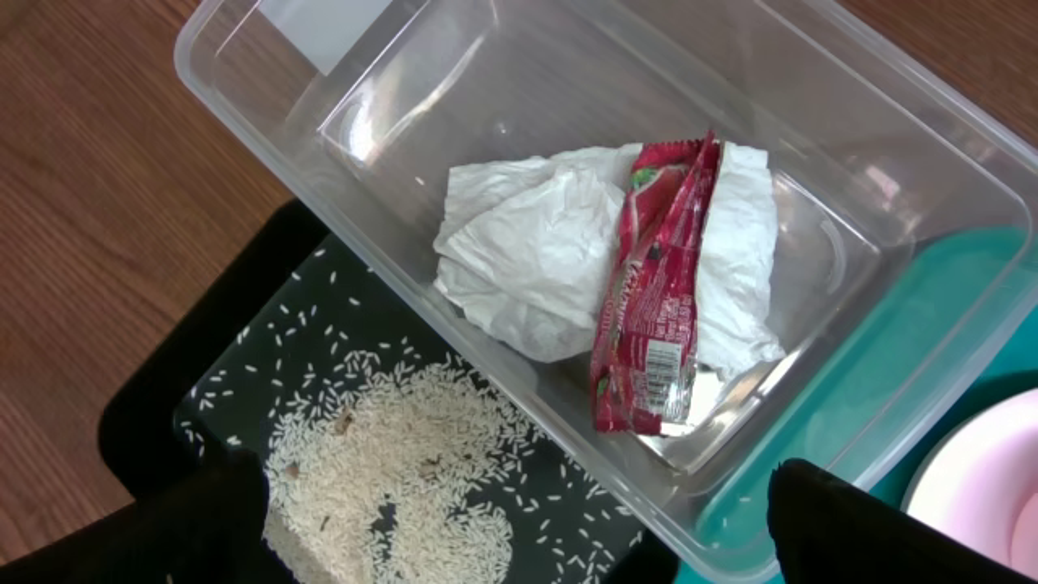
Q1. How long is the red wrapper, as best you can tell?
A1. 125 millimeters

